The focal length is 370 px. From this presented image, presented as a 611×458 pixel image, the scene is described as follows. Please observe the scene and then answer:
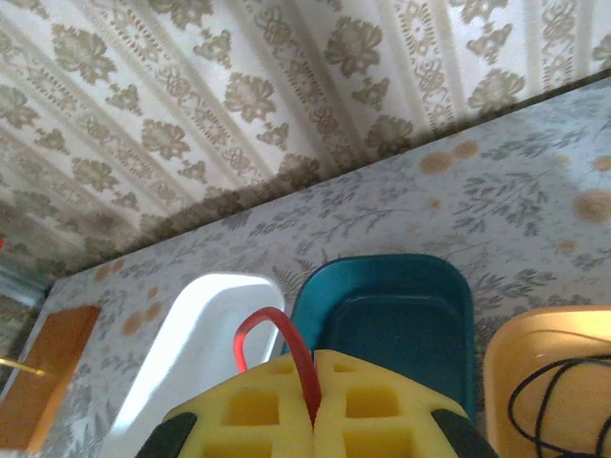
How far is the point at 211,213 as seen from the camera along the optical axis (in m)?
0.632

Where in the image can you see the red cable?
[294,353]

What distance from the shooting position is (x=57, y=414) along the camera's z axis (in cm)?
52.6

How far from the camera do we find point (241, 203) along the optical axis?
2.013 feet

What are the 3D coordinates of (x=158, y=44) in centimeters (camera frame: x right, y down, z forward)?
(-17.0, -20.8, 41.7)

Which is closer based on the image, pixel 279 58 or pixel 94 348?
pixel 279 58

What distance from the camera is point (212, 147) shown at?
52.7 cm

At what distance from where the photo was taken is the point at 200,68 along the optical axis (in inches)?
17.29

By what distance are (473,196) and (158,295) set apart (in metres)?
0.469

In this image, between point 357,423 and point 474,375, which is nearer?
point 357,423

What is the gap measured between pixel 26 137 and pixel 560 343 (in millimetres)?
664

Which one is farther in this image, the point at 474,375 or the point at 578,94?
the point at 578,94

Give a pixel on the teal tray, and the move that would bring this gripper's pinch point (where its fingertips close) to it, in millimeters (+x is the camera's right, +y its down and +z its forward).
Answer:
[401,315], offset (93, 52, 282)

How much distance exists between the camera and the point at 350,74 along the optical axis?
448 mm

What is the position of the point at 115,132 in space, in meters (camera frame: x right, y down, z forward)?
(-0.264, -0.132, 0.506)

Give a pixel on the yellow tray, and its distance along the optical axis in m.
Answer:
[525,339], 0.280 m

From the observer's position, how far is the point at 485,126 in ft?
1.557

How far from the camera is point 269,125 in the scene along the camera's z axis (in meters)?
0.502

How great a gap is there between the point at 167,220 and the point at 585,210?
0.587 m

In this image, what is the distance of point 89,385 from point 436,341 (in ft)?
1.607
